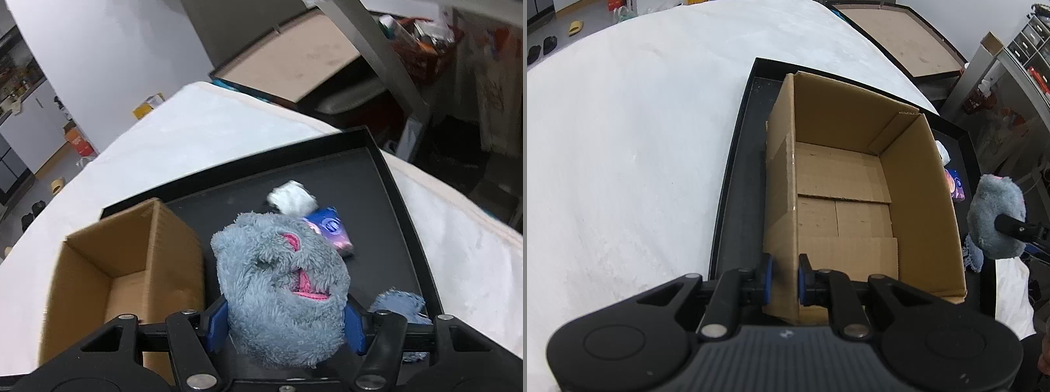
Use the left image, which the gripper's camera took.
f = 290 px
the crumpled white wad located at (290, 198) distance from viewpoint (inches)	11.3
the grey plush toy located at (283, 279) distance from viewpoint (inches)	5.2
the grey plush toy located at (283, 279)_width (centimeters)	6.0
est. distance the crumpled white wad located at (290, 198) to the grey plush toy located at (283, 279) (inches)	6.5
